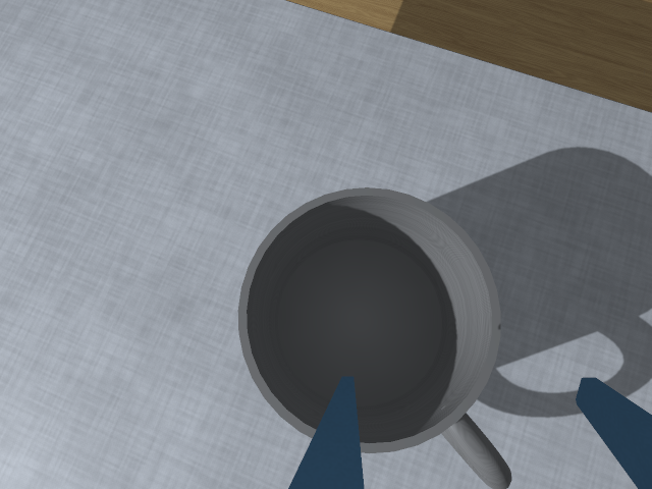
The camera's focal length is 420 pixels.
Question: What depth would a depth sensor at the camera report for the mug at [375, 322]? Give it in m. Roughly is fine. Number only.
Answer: 0.21

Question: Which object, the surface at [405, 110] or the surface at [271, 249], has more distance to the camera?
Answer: surface at [405, 110]

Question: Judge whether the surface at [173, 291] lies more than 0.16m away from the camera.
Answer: yes

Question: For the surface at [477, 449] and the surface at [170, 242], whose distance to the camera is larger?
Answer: surface at [170, 242]

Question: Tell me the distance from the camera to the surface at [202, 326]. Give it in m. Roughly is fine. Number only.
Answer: 0.22

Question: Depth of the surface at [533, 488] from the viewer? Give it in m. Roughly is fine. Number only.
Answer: 0.20

